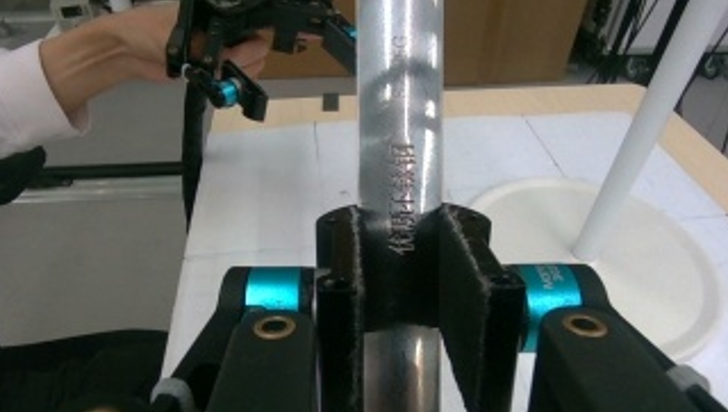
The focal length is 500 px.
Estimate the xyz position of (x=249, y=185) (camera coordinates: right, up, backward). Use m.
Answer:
(-0.116, 0.020, -0.495)

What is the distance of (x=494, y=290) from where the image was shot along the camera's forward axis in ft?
0.244

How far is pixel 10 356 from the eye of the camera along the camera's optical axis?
55.4 cm

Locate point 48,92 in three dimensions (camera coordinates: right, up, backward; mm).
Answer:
(-252, 91, -390)

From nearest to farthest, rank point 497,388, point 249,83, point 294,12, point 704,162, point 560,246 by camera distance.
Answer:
point 497,388 → point 249,83 → point 294,12 → point 560,246 → point 704,162

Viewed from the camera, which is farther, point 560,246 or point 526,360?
point 560,246

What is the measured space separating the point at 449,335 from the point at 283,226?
365 millimetres

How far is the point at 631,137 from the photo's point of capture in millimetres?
335

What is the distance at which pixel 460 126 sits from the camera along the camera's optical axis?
0.592 meters

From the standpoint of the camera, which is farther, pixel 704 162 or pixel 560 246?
pixel 704 162

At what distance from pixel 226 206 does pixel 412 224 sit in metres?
0.394

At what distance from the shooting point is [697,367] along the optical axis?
35.0 centimetres

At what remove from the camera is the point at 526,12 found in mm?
2052

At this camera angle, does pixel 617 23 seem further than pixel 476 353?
Yes

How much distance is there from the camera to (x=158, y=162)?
1549 millimetres

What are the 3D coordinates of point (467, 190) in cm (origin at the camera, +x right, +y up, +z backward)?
(10.2, 1.5, -49.7)

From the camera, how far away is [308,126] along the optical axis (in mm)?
583

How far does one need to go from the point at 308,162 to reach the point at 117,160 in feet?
4.286

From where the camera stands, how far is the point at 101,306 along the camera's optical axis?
1.166 metres

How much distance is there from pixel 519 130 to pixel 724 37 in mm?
2379

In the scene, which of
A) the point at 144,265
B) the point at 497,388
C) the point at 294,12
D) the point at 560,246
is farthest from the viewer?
the point at 144,265

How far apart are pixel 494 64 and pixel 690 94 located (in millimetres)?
853

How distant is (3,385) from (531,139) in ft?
1.915
